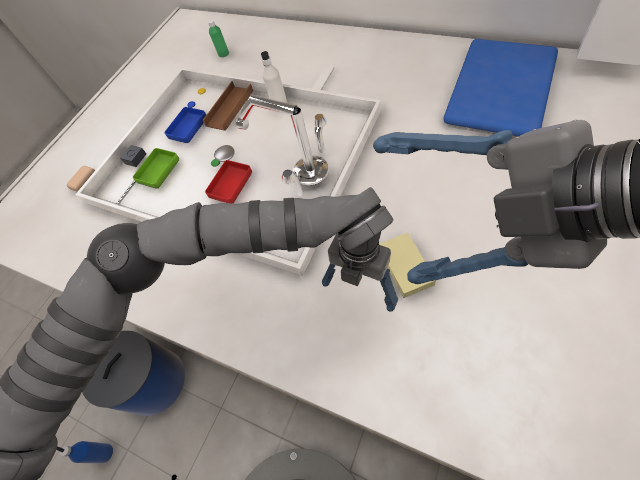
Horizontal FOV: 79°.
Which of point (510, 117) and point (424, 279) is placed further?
point (510, 117)

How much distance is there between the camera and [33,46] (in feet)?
8.155

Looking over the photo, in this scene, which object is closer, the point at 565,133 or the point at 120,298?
the point at 565,133

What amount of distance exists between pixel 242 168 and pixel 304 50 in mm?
572

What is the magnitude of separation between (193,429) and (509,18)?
1.946 metres

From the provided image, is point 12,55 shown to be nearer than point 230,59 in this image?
No

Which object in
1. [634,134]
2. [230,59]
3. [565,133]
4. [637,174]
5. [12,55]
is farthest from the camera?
[12,55]

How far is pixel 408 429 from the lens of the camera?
0.768 metres

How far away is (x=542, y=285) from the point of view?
2.853 feet

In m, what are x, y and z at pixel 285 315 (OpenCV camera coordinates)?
(-0.082, 0.179, 0.926)

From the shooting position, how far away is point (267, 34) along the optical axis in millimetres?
1519

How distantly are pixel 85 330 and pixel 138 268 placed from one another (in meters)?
0.099

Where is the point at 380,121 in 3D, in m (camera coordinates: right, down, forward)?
(0.185, -0.362, 1.195)

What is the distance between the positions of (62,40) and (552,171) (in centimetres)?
287.5

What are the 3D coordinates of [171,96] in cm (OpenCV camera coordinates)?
(-53.3, -51.5, 140.4)

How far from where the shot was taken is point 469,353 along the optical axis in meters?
0.821

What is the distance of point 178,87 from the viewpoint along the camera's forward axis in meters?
1.422

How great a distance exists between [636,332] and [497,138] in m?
0.759

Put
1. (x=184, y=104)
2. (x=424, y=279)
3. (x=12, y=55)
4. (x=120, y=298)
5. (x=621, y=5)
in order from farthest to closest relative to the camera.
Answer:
(x=12, y=55) → (x=184, y=104) → (x=621, y=5) → (x=120, y=298) → (x=424, y=279)

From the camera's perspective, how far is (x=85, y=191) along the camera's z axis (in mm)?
1193

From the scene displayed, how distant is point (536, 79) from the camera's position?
3.730 ft

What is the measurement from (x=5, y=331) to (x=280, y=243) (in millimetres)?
2254

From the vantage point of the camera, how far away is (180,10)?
1.711m
